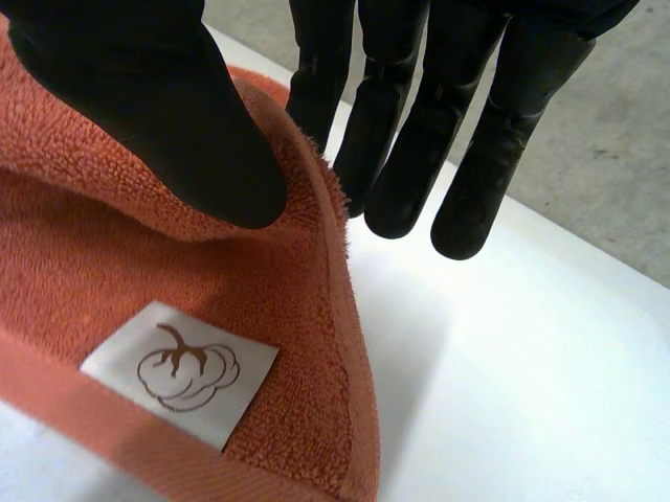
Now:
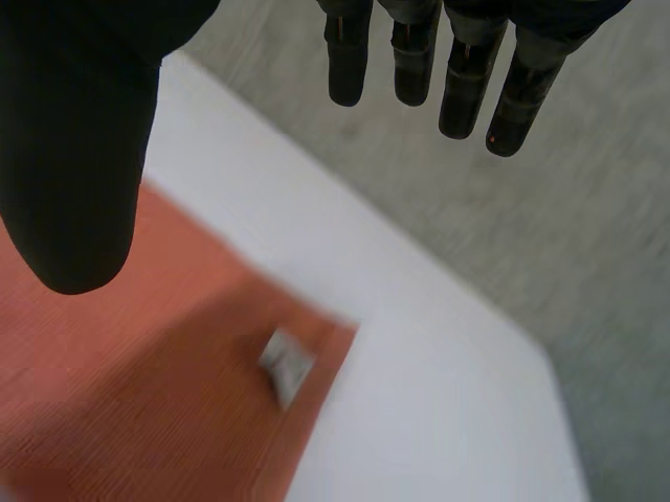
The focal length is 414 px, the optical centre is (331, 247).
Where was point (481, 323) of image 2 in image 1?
[633, 288]
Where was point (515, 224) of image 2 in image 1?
[659, 174]
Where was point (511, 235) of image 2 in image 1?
[655, 188]
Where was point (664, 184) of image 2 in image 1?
out of view
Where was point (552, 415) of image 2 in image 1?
out of view
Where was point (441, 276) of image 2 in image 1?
[574, 244]
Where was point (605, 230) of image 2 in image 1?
out of view
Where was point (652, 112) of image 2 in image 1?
out of view
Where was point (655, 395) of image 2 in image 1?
out of view
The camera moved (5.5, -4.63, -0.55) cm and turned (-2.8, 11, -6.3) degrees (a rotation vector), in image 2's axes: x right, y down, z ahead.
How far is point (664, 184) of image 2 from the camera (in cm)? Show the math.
Same point in image 1: out of view, so can't triangulate
Depth ≈ 51.6 cm
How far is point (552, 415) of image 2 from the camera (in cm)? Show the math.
Same point in image 1: out of view, so can't triangulate
Depth ≈ 50.3 cm
